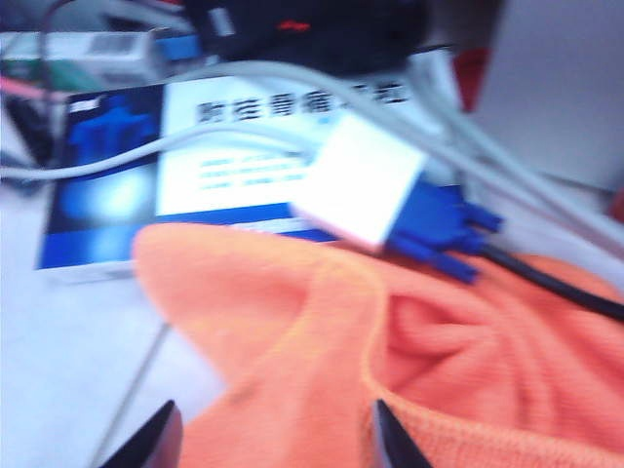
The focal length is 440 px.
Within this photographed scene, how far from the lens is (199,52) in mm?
251

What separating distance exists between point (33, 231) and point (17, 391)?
7.8 cm

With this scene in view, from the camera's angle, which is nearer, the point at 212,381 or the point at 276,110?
the point at 212,381

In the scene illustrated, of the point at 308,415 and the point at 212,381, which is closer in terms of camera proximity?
the point at 308,415

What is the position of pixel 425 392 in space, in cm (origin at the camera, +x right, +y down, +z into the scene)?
(3.9, 5.8, 16.2)

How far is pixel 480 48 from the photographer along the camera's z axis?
8.18 inches

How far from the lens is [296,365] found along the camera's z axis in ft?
0.520

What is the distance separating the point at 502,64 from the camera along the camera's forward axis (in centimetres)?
16.3

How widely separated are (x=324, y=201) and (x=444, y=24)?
0.101 metres

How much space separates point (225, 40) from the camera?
212mm

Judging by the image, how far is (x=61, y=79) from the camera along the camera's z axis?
247 millimetres

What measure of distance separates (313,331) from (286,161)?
3.11 inches

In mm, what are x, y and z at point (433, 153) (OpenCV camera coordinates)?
(46, -32, 178)

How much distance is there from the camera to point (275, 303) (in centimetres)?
17.3

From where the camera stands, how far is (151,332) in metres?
0.199

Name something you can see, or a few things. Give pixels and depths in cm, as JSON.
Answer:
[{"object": "blue plug", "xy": [425, 222], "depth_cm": 16.8}, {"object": "rag", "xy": [439, 370], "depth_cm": 16.2}]

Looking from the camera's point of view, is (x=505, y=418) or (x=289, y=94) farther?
(x=289, y=94)

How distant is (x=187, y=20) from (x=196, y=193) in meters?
0.084
